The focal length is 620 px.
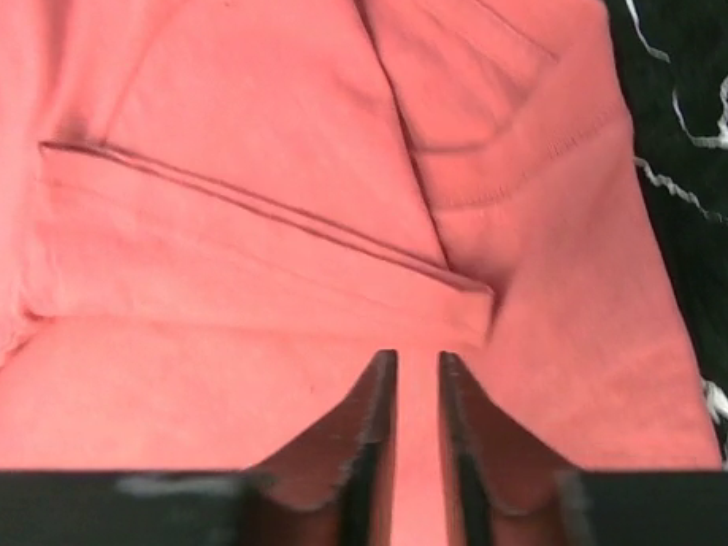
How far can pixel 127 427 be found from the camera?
0.29m

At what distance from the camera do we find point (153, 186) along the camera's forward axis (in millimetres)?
248

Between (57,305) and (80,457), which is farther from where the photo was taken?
(80,457)

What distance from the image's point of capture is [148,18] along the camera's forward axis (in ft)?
0.77

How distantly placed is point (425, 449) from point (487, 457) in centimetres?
13.4

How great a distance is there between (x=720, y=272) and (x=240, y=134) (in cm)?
16.5

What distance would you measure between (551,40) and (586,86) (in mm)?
17

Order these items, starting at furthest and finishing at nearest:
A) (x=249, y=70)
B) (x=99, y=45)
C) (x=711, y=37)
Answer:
(x=99, y=45), (x=249, y=70), (x=711, y=37)

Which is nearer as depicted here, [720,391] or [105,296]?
[720,391]

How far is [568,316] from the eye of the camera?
6.91 inches

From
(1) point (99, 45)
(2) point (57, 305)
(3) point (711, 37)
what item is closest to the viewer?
(3) point (711, 37)

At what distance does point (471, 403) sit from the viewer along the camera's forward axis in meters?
0.11

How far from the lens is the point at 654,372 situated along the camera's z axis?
0.17 metres

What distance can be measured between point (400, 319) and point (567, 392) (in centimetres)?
5.8

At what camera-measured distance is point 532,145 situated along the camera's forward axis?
0.18m

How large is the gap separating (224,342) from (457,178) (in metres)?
0.12

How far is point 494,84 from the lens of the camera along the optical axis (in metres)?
0.18

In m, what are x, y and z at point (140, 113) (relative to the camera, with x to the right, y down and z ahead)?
(-0.085, -0.061, 0.248)

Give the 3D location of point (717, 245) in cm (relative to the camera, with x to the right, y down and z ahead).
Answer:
(9.7, -0.8, 16.1)

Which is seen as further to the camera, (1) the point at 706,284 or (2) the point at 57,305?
(2) the point at 57,305

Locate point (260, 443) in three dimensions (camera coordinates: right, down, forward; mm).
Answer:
(-41, 69, 253)

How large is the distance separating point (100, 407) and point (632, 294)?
246mm

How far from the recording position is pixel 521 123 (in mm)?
179
